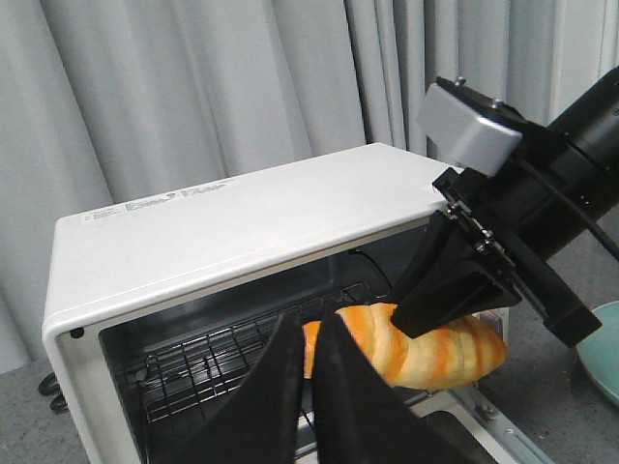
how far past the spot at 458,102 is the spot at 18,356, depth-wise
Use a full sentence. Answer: The range offset of the spot at 18,356 beyond the spot at 458,102 is 36.2 cm.
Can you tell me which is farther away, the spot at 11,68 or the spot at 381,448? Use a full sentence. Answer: Depth comparison of the spot at 11,68 and the spot at 381,448: the farther is the spot at 11,68.
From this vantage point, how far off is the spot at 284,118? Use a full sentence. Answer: Looking through the camera, the spot at 284,118 is about 62.9 cm away.
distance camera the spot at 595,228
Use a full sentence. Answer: The spot at 595,228 appears at a camera distance of 22.6 cm.
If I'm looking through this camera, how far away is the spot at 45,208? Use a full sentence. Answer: From the viewpoint of this photo, the spot at 45,208 is 54.6 cm away.
